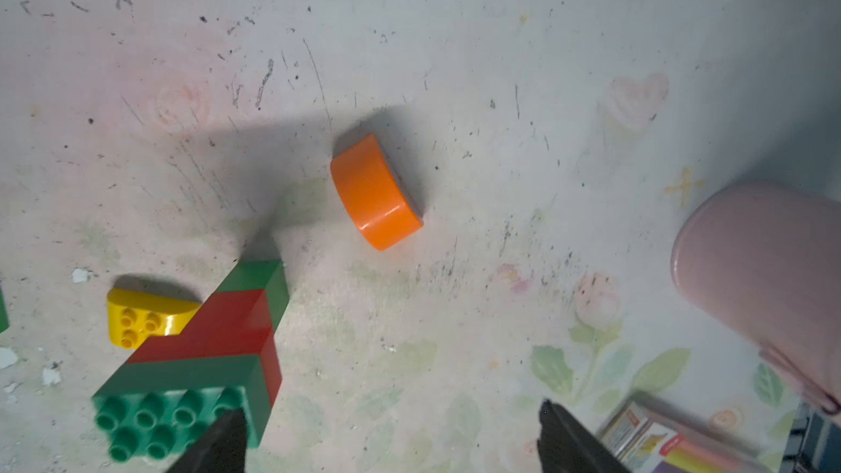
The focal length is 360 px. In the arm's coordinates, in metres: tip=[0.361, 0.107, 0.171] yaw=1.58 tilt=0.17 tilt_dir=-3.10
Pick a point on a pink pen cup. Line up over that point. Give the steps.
Pink pen cup: at (784, 283)
Going straight down, the gripper lands at: (386, 239)
Gap right in the picture ≈ 0.217 m
Gap up in the picture ≈ -0.012 m
Picture right, in the arm's axes = (cos(yaw), sin(yaw)) = (cos(1.58), sin(1.58)) = (-0.009, 1.000)
Picture up, in the arm's axes = (-sin(yaw), cos(yaw)) = (-1.000, -0.009)
Move = gap right · picture right + gap up · picture up = 0.217 · (-0.009, 1.000) + (-0.012) · (-1.000, -0.009) = (0.010, 0.217) m
Target = tip + move = (0.361, 0.107) + (0.010, 0.217) = (0.371, 0.324) m
Distance to move = √(0.010² + 0.217²) = 0.217 m
Lined up before the move (within 0.02 m)? 0.217 ≥ 0.02, so no
